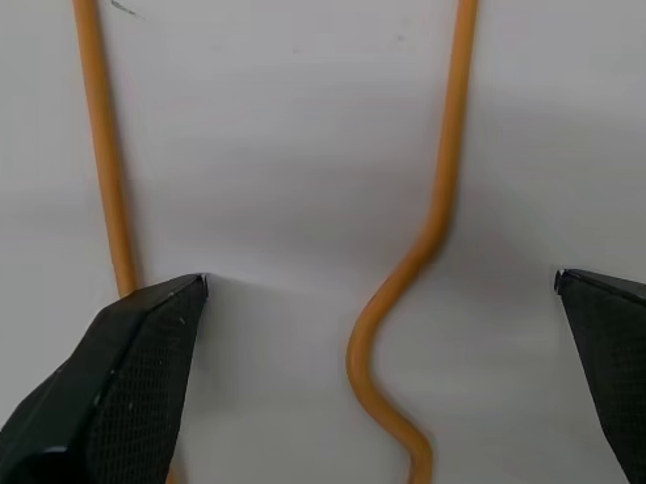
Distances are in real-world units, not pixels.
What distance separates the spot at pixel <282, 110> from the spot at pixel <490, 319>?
5.8cm
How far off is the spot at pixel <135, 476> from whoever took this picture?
6.8cm
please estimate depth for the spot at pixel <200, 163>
10.2cm
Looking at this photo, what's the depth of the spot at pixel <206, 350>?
10.2cm
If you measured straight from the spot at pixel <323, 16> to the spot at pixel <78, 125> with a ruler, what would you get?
5.3cm
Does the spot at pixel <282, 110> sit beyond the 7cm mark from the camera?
yes
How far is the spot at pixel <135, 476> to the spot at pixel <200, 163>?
5.8cm
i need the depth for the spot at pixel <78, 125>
10.1cm
